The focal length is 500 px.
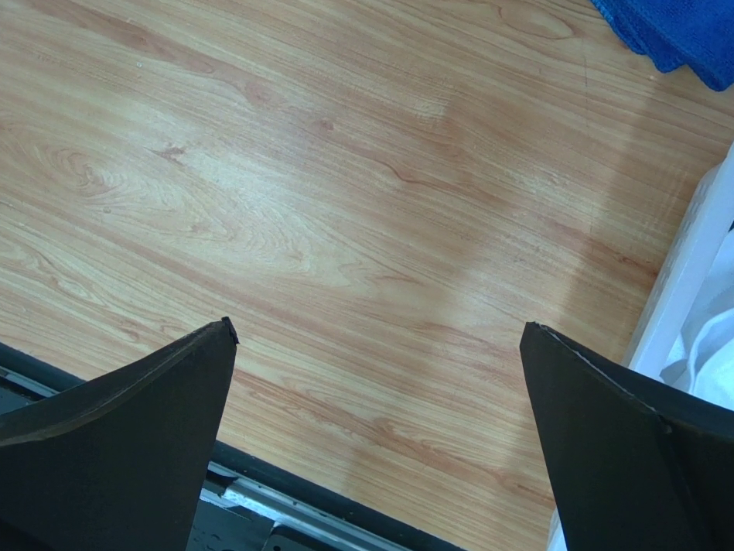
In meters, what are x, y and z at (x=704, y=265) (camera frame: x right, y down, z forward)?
(0.143, -0.004, 0.207)

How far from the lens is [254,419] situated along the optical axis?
1.285 ft

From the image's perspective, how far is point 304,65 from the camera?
0.314m

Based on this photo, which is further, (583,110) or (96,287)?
(96,287)

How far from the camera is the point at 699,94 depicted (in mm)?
281

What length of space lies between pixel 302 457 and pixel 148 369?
0.316m

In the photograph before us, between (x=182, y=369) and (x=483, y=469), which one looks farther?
(x=483, y=469)

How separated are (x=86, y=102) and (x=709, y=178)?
0.397 m

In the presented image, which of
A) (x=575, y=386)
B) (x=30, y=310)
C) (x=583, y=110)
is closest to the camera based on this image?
(x=575, y=386)

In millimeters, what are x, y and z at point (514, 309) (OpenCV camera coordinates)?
(100, 23, 333)

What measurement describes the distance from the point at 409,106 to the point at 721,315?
206 mm

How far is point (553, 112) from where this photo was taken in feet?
0.974

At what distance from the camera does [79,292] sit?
388 millimetres

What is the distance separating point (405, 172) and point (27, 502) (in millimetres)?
283

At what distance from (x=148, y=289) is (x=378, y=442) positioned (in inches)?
8.20

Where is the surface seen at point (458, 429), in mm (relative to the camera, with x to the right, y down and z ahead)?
(67, 113, 364)

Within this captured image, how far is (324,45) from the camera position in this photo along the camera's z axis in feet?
1.014

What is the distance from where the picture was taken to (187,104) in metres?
0.334

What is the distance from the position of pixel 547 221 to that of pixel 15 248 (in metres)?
0.393

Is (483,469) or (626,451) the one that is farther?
(483,469)

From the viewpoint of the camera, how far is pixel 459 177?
31.6 centimetres

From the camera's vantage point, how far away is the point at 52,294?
39.2 centimetres

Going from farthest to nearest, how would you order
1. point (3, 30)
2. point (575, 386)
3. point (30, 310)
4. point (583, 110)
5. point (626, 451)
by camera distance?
point (30, 310) → point (3, 30) → point (583, 110) → point (575, 386) → point (626, 451)
